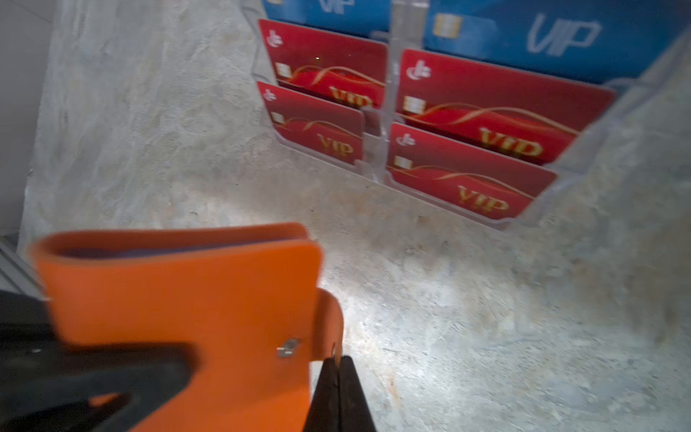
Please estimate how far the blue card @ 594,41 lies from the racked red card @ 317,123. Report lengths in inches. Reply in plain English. Straight-line distance, the blue card @ 594,41 to the racked red card @ 317,123: 5.4 in.
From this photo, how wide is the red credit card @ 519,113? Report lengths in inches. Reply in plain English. The red credit card @ 519,113 measures 1.5 in across.
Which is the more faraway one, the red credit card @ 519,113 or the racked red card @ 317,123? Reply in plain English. Between the racked red card @ 317,123 and the red credit card @ 519,113, the one that lies farther from the camera is the racked red card.
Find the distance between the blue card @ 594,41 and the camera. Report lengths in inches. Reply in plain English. The z-distance from the camera to the blue card @ 594,41 is 3.6 in.
